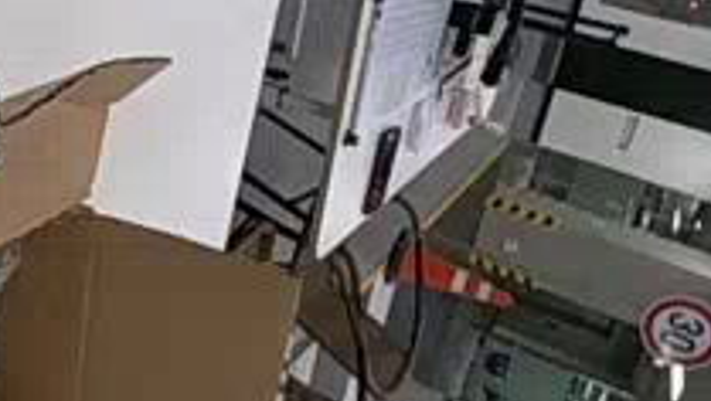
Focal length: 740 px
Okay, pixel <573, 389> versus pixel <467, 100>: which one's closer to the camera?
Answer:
pixel <467, 100>
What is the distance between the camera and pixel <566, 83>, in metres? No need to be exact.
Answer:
9.6
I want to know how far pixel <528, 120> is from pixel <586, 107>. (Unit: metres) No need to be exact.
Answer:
0.7
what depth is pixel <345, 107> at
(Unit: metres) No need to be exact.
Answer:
1.0
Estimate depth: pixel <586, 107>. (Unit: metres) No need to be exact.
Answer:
9.6
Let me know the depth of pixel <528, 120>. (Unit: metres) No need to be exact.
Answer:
9.8
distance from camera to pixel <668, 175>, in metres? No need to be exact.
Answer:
9.5
